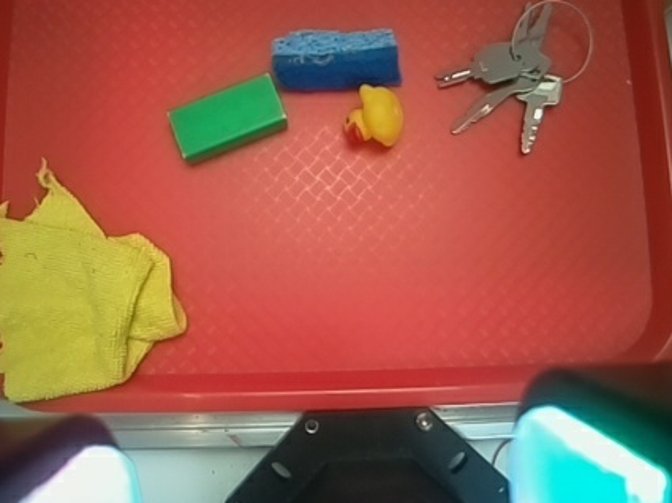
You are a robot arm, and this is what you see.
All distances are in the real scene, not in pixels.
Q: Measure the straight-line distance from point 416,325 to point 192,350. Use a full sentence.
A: A straight line from point 416,325 to point 192,350 would be 12.3 cm long.
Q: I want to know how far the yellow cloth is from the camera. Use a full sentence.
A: Relative to the camera, the yellow cloth sits at a depth of 27.4 cm.
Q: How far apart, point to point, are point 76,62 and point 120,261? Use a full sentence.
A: Measured point to point, point 76,62 and point 120,261 are 12.4 cm apart.
